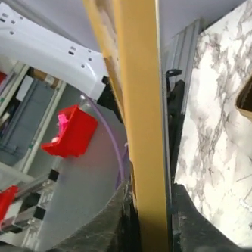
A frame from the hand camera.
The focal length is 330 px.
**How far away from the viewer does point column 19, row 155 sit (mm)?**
About 2276 millimetres

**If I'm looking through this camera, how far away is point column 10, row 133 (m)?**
About 2.257 metres

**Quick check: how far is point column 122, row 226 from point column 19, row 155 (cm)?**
About 229.5 centimetres

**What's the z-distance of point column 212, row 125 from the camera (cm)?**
About 50.7 centimetres

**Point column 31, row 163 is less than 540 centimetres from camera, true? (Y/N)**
Y

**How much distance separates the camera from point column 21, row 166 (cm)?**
About 223.7 centimetres

